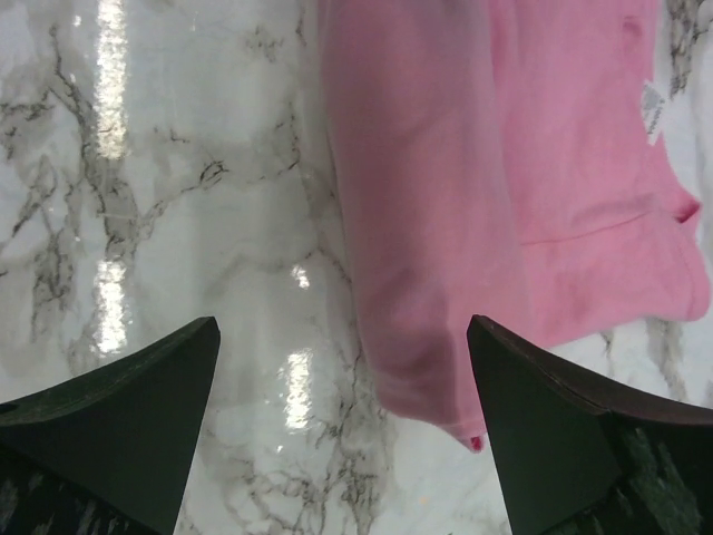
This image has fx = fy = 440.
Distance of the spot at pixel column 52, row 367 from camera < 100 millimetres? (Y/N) N.
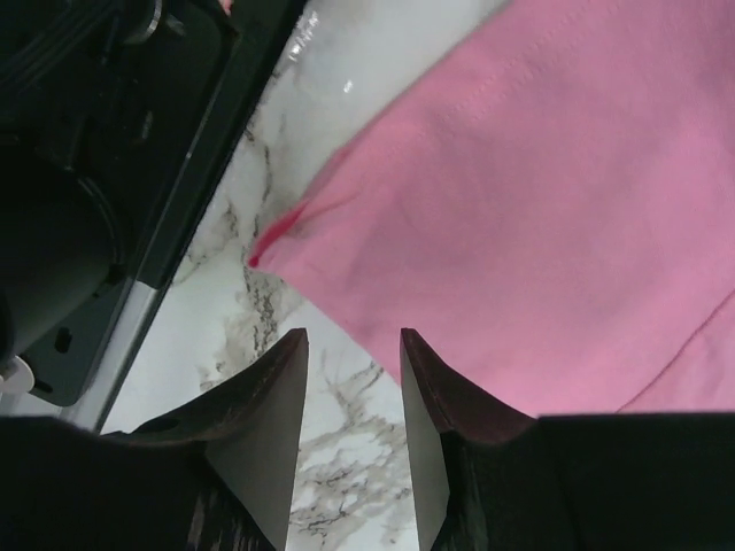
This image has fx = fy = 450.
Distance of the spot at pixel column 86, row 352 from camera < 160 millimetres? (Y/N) N.
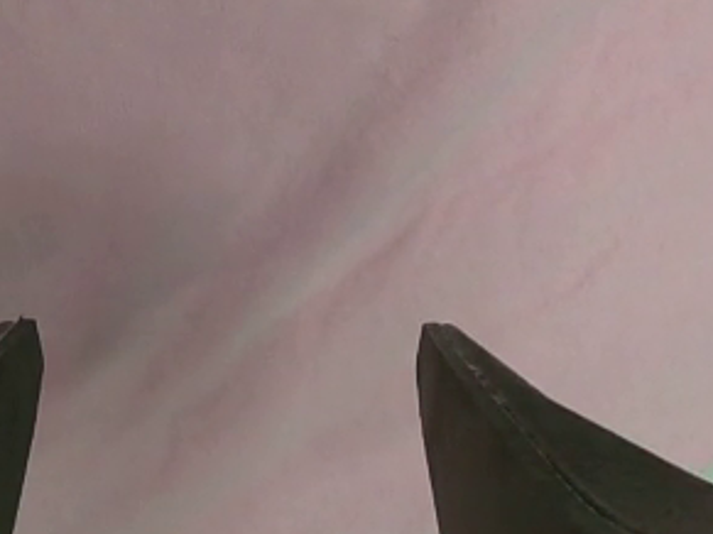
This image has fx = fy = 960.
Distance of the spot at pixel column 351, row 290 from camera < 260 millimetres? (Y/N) Y.
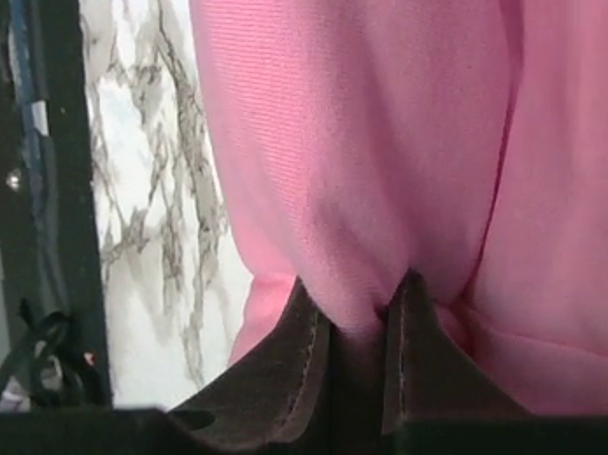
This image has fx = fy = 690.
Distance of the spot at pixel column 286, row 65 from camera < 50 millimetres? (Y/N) N.
